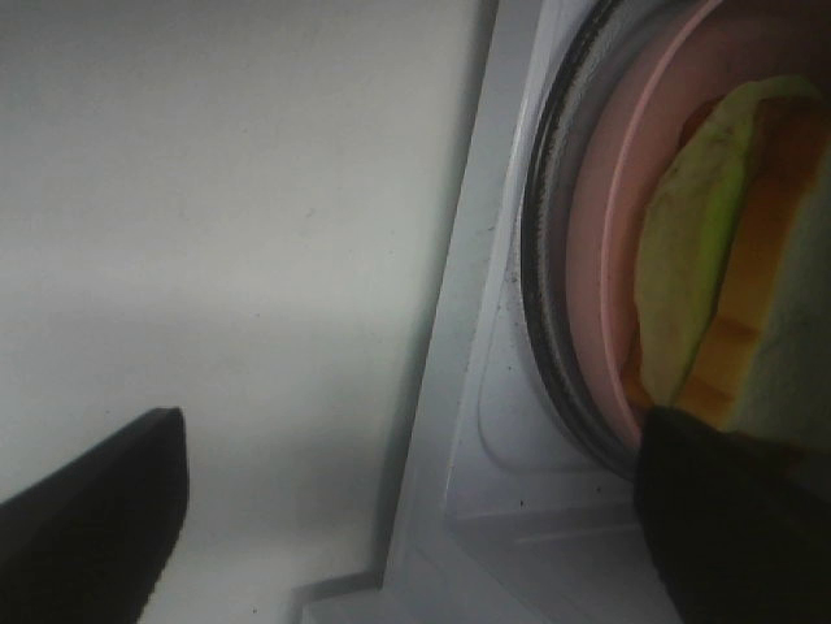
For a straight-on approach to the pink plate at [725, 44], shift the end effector 12.2cm to the right and 6.9cm up.
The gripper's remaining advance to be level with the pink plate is 16.5cm.
